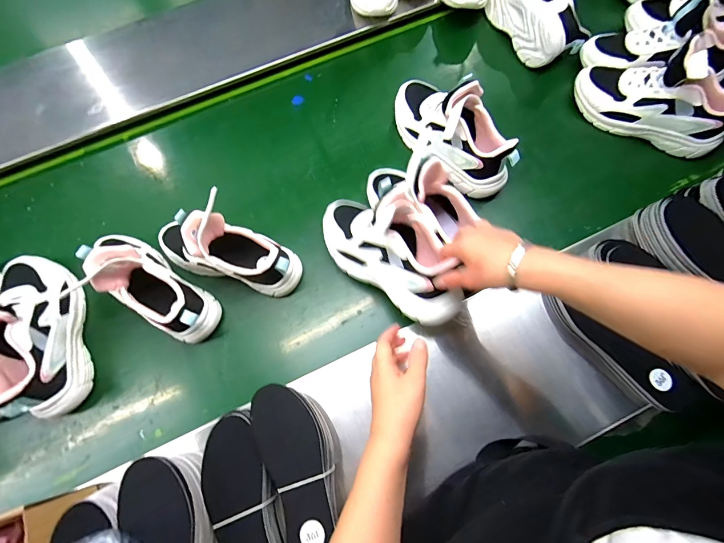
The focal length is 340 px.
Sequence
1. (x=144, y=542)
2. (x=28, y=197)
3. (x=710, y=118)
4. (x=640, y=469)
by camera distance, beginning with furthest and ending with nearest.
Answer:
(x=28, y=197), (x=710, y=118), (x=144, y=542), (x=640, y=469)

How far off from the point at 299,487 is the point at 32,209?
2.181 ft

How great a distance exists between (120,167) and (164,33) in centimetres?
29.5

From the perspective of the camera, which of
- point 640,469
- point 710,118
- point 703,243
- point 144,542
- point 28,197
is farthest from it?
point 28,197

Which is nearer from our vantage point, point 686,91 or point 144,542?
point 144,542

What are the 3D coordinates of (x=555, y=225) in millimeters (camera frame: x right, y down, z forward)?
(341, -82, 605)

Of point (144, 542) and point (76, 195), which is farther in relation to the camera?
point (76, 195)

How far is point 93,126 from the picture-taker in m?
0.663

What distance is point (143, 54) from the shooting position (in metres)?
0.664

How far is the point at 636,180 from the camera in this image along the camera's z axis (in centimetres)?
64.8

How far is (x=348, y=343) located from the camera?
52.7cm

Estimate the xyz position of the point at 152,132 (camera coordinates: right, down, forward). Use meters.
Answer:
(-0.396, -0.263, 0.649)

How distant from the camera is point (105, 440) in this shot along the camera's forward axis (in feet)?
1.630

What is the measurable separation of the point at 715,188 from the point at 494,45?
479 millimetres

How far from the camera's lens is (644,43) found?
61.7 cm

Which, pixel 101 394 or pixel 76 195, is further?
pixel 76 195

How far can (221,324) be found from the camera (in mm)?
549

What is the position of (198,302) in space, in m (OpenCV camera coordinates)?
(-0.239, 0.045, 0.504)

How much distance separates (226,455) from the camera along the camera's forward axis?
416 mm

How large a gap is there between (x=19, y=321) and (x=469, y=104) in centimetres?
71.5

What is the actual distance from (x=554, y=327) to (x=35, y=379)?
2.366 ft

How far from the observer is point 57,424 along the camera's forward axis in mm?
504

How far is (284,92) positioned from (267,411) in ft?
1.935
